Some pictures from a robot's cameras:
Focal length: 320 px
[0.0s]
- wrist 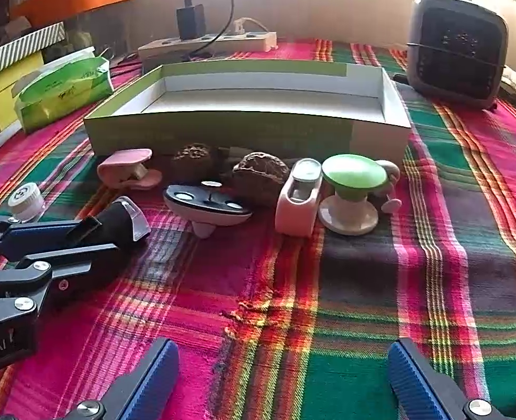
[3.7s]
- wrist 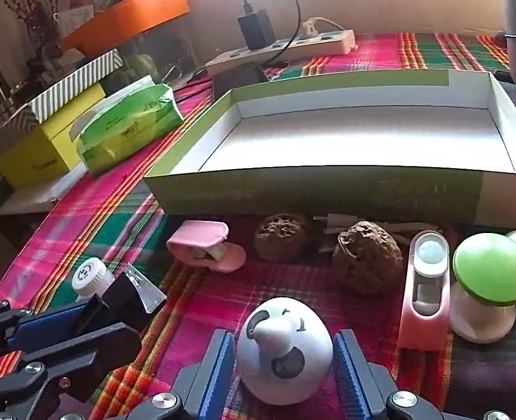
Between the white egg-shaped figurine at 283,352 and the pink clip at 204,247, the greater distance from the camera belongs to the pink clip.
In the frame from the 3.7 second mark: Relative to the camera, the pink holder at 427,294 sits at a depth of 4 inches.
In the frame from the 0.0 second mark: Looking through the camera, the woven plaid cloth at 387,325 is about 5 inches away.
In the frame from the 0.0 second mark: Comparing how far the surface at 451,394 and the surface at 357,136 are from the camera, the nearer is the surface at 451,394.
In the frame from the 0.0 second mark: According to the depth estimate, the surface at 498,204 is 7 inches from the camera.
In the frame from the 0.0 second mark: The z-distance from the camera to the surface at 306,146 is 8 inches.
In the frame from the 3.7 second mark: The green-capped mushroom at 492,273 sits 3 inches from the camera.
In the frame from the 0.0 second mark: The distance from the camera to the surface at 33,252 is 5 inches.
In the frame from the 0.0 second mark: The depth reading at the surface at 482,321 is 5 inches.
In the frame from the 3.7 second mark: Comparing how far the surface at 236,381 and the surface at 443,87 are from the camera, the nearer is the surface at 236,381.
